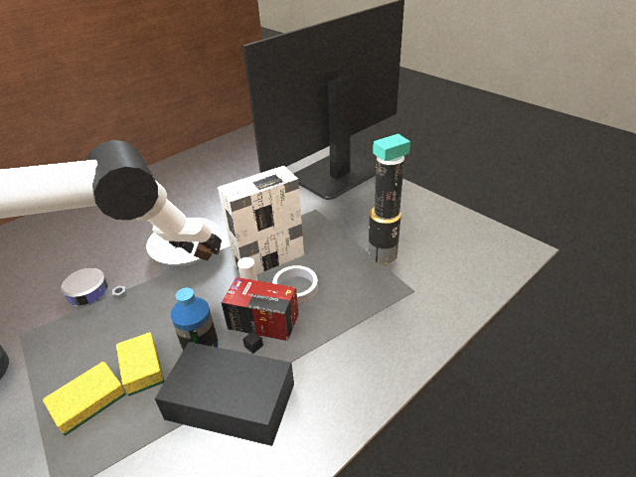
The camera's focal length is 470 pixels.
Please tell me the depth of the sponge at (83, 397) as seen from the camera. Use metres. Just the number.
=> 0.76
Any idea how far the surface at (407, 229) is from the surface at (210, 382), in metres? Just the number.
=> 0.60
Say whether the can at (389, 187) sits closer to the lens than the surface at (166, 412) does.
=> No
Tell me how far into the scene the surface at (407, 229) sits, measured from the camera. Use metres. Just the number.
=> 1.13
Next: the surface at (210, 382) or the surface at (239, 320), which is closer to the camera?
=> surface at (210, 382)
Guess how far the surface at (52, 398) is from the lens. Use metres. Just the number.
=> 0.76
